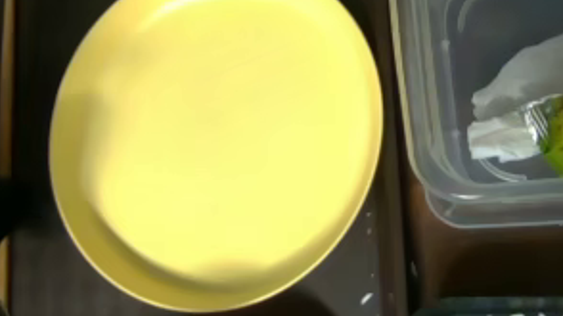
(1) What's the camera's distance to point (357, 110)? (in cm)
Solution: Somewhere near 30.8 centimeters.
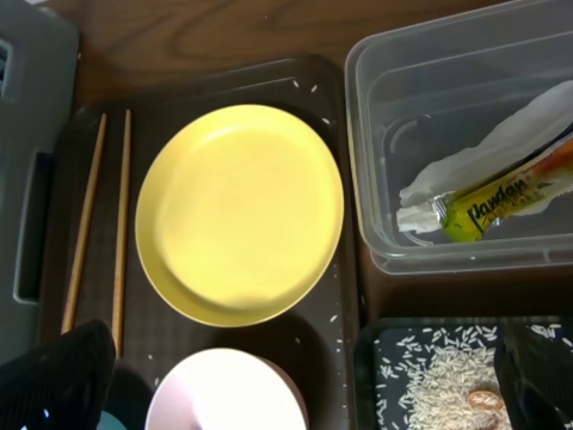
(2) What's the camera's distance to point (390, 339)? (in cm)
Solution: Somewhere near 28.0 centimeters.
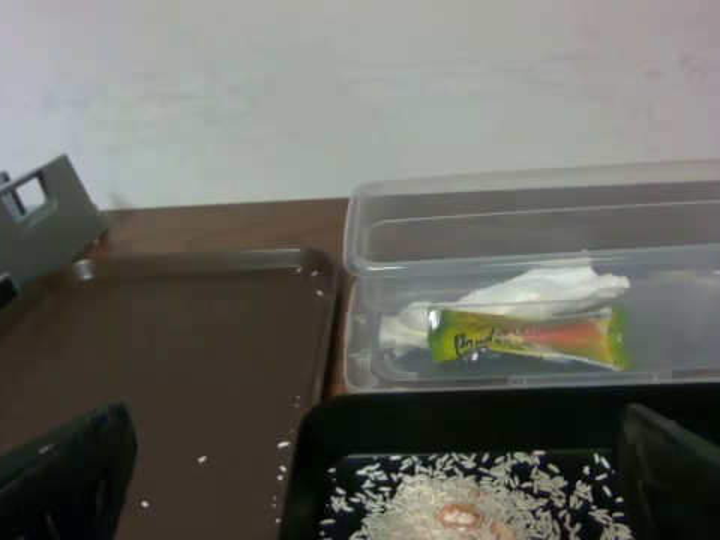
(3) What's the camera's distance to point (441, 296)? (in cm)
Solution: Somewhere near 33.6 centimeters.
